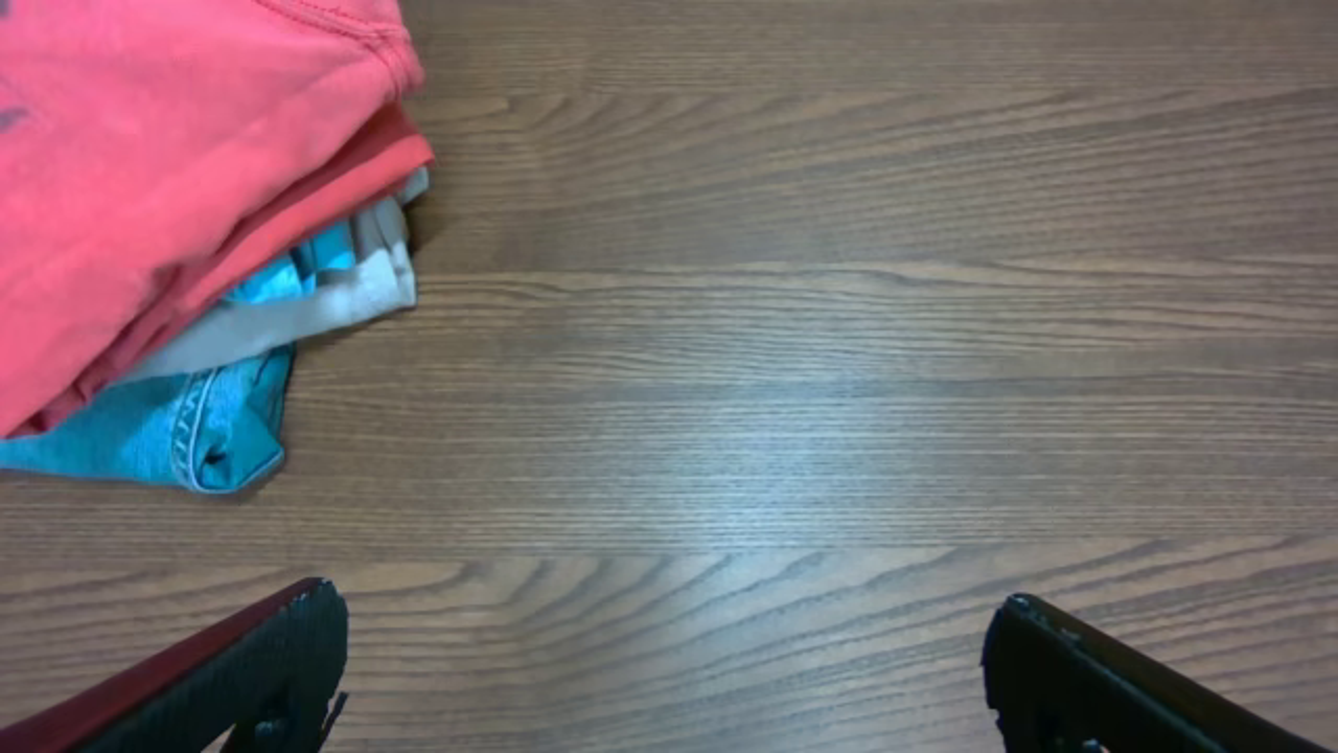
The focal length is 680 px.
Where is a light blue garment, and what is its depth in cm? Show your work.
Location: (178, 429)
Endpoints: (140, 382), (163, 484)
Span in pixels = sqrt((163 - 140)^2 + (484 - 382)^2) = 105 px
True span: about 5.2 cm
Distance from the camera = focal length * true span / span in pixels = 680 * 5.2 / 105 = 33.7 cm
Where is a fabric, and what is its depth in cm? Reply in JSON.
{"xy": [182, 103], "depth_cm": 25.7}
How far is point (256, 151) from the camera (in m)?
0.27
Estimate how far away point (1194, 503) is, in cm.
36.0
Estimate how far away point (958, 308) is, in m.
0.39
